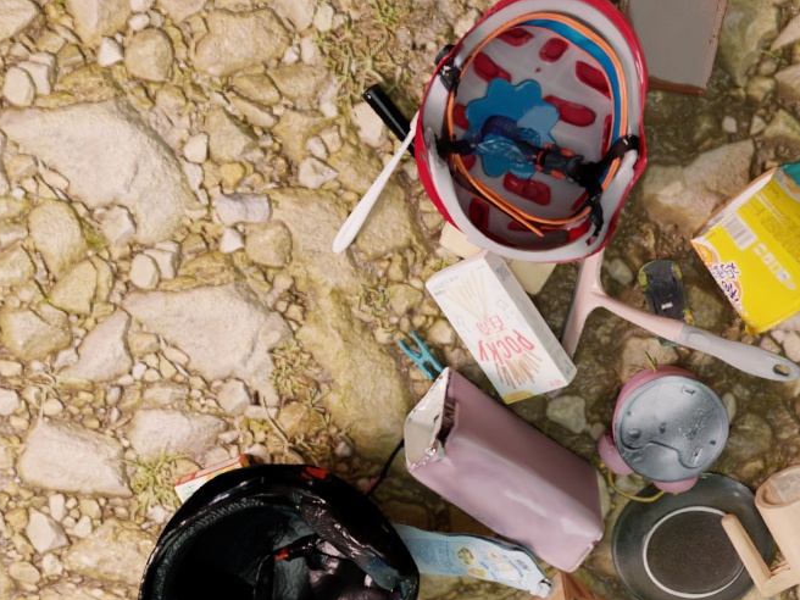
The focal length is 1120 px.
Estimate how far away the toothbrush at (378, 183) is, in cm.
108.2
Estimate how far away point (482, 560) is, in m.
1.127
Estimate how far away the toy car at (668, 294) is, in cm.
112.5
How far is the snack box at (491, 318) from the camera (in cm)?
111.7
